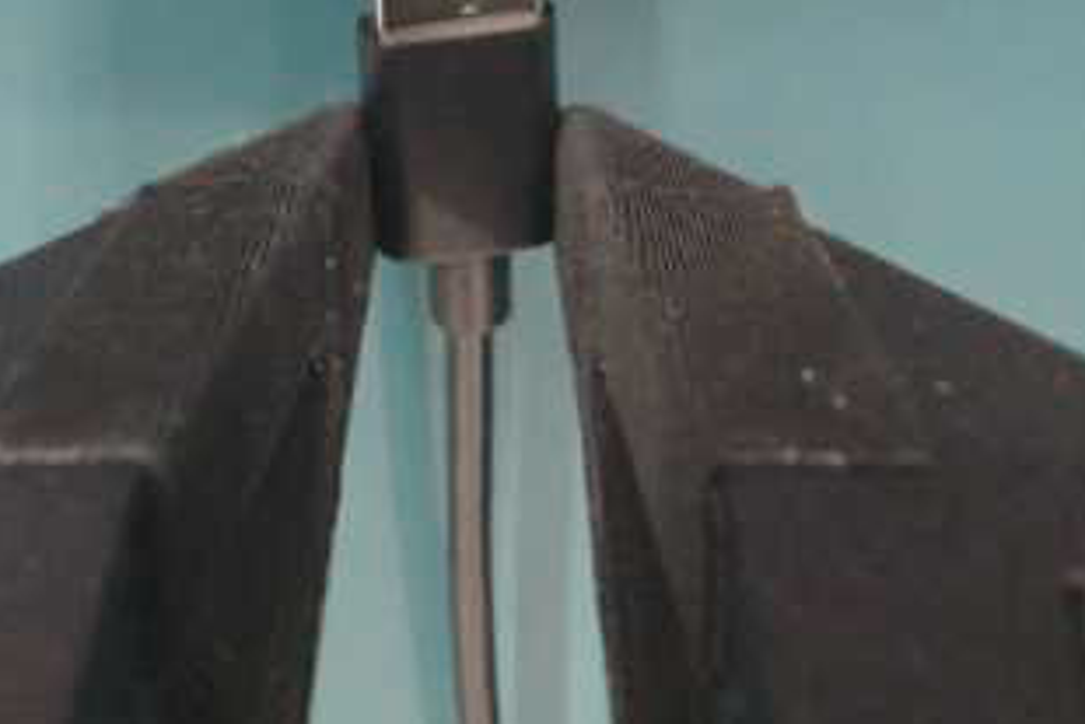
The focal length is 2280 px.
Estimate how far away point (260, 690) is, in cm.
12.7
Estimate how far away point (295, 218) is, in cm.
12.9
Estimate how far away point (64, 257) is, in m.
0.118
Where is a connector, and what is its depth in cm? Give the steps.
Location: (460, 40)
Edges: (361, 61), (553, 46)
Size in pixels = √((553 − 361)² + (61 − 46)²) = 193 px
True size ≈ 1.3 cm
Distance from the camera = focal length × true size ÷ size in pixels = 2280 × 1.3 ÷ 193 = 15.4 cm
